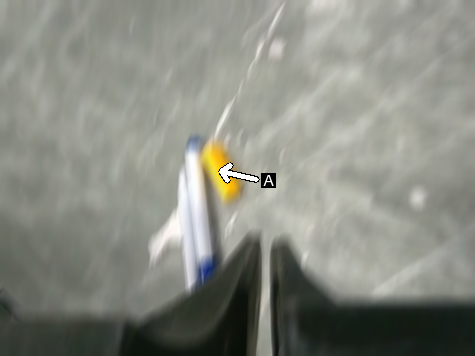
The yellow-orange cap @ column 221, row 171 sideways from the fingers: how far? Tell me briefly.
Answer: Around 30 mm left.
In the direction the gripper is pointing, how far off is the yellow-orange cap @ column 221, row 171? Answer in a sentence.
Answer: The yellow-orange cap @ column 221, row 171 is 84 mm ahead.
